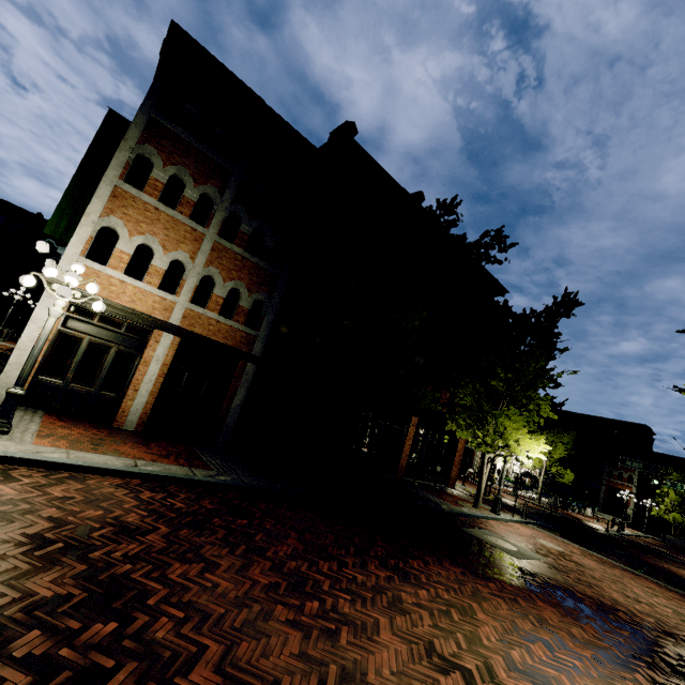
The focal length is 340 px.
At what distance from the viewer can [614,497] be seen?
43.1 m

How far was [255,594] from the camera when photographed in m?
4.45

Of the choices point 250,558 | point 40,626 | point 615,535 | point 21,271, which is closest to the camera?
point 40,626

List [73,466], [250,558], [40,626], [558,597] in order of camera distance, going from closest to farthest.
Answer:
1. [40,626]
2. [250,558]
3. [73,466]
4. [558,597]

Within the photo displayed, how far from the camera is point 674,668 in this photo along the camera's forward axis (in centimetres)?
631

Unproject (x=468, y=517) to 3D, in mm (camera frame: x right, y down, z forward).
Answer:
(5310, 7389, 14461)

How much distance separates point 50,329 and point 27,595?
221 inches

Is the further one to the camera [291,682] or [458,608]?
[458,608]

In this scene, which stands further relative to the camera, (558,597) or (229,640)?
(558,597)

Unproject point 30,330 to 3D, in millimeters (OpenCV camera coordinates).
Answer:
(-8028, -317, 8812)

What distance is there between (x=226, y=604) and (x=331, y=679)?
1.44m

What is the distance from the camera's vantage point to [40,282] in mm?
47875

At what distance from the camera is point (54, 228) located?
1145 cm

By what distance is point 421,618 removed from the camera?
205 inches

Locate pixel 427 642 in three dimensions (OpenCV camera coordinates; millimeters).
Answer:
(1148, 4051, 4621)

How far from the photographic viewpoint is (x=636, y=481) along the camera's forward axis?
41.9 m

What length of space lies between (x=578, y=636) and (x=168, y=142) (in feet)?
52.1

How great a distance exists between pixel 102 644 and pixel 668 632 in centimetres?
1198

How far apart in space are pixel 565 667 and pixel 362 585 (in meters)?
3.17

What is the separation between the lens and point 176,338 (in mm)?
11094

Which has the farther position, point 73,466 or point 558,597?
point 558,597

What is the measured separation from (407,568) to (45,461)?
7.08 meters

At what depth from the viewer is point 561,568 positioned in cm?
1092
